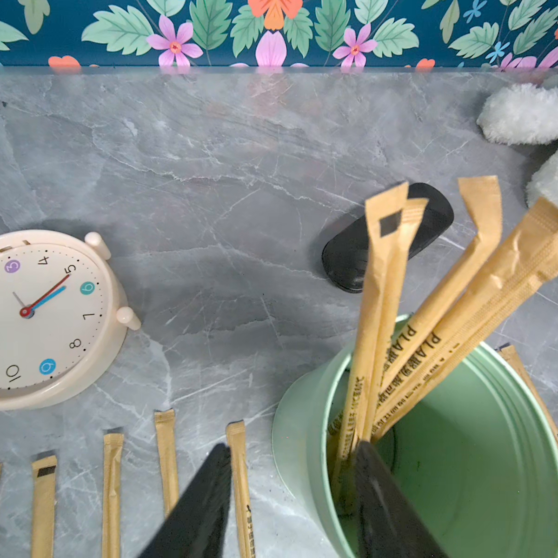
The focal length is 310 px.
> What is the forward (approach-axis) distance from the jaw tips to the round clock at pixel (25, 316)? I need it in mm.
About 129 mm.
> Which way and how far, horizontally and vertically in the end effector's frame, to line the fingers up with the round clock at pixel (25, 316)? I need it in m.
0.197 m to the left and 0.037 m down.
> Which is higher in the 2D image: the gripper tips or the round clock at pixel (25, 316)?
The round clock at pixel (25, 316).
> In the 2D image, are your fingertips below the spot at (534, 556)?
No.
